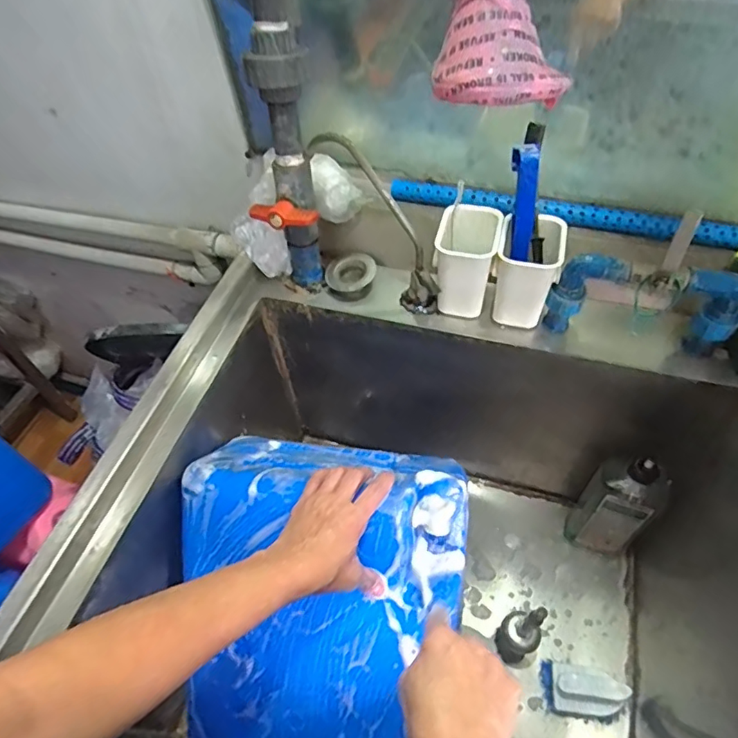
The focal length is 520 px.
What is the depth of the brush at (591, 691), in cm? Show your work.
Edges: (539, 679), (632, 693)
Actual span across the view ≈ 13.0 cm
Span in pixels = √((632 - 539)² + (693 - 679)²) = 94 px
Distance from the camera = focal length · actual span / span in pixels = 520 · 13.0 / 94 = 71.9 cm
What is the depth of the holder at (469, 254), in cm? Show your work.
Edges: (476, 205), (448, 316)
Actual span across the view ≈ 14.1 cm
Span in pixels = √((476 - 448)² + (316 - 205)²) = 114 px
Distance from the camera = focal length · actual span / span in pixels = 520 · 14.1 / 114 = 64.3 cm
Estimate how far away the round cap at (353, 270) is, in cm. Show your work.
Edges: (324, 273), (376, 273)
Actual span across the view ≈ 7.2 cm
Span in pixels = 376 - 324 = 52 px
Distance from the camera = focal length · actual span / span in pixels = 520 · 7.2 / 52 = 72.0 cm
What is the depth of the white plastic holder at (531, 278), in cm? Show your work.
Edges: (540, 213), (520, 328)
Actual span across the view ≈ 14.1 cm
Span in pixels = √((540 - 520)² + (328 - 213)²) = 117 px
Distance from the camera = focal length · actual span / span in pixels = 520 · 14.1 / 117 = 62.7 cm
